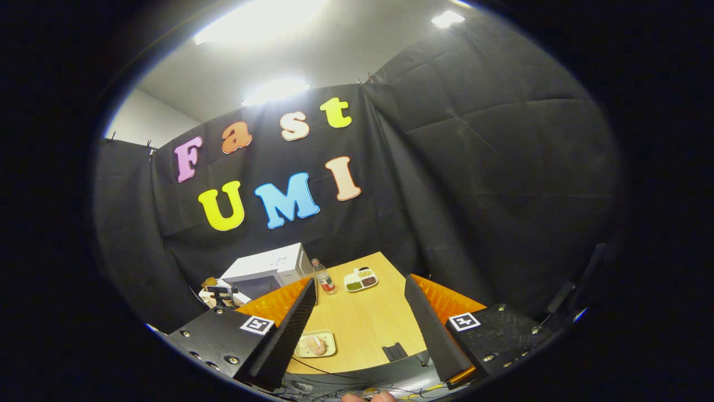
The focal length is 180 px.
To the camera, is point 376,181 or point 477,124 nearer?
point 477,124

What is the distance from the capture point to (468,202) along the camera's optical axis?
679 millimetres

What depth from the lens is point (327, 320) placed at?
0.53 metres

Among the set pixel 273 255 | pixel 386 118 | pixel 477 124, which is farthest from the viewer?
pixel 386 118

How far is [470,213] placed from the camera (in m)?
0.68

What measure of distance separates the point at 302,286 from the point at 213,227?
119.0cm

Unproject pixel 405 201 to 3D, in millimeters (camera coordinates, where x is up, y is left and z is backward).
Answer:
(26, -284, -1049)

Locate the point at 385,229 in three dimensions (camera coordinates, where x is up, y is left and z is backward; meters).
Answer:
(-0.182, -0.175, -1.137)

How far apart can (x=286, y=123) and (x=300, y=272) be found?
41.62 inches

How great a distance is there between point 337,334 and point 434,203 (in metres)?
0.80

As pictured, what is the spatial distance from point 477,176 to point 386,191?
63.5 cm

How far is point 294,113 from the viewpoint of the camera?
105.3 cm

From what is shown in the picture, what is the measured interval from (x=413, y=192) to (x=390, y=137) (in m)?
0.44

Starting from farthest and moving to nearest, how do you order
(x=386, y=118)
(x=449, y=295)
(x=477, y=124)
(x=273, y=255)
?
(x=386, y=118), (x=273, y=255), (x=477, y=124), (x=449, y=295)

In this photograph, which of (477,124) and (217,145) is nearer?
(477,124)

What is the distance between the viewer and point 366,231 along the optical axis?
1.15 meters

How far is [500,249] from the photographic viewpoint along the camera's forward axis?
0.55m

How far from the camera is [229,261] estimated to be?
92.7 centimetres

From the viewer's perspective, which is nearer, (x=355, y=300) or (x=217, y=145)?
(x=355, y=300)

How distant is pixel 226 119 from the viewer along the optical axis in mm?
878

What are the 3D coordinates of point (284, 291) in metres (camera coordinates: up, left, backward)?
(-0.075, 0.057, -0.113)

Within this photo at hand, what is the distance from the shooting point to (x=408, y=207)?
3.358ft

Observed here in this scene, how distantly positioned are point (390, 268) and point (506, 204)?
0.61 meters
